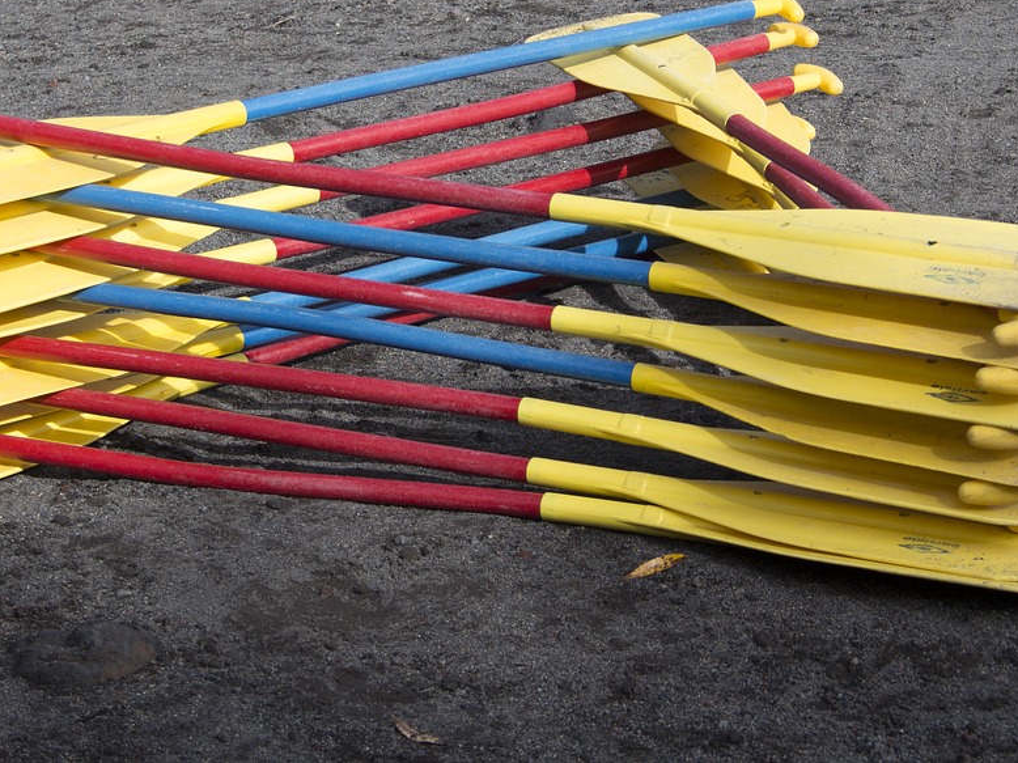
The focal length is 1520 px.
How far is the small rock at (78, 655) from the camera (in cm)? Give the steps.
Opposite edges: (15, 669), (158, 641)
Real size: about 22.9 cm
Apparent size = sqrt((158 - 15)^2 + (669 - 641)^2) = 146 px
Distance = focal length * real size / apparent size = 1520 * 22.9 / 146 = 238.4 cm
